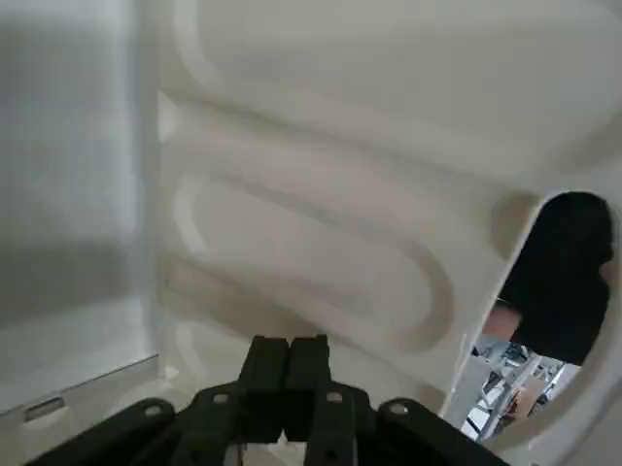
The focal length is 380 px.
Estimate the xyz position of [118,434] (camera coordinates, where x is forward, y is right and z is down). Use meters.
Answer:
(0.082, -0.043, 0.044)

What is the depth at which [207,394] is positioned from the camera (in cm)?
10.0

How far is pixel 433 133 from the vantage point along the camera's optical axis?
0.12 meters

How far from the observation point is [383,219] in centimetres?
13.2

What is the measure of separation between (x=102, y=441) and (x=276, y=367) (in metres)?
0.05

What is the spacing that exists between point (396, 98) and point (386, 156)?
0.02 meters

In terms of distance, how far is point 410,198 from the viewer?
12.5 centimetres

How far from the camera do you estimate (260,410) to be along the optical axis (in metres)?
0.11

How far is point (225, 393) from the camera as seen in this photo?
0.10 metres

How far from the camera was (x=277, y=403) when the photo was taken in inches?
4.18

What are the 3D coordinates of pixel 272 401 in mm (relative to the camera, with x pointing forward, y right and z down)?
(106, -12, 46)

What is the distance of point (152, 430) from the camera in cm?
8.8

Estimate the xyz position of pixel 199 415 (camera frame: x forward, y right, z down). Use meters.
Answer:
(0.092, -0.028, 0.044)

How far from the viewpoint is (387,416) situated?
91 mm
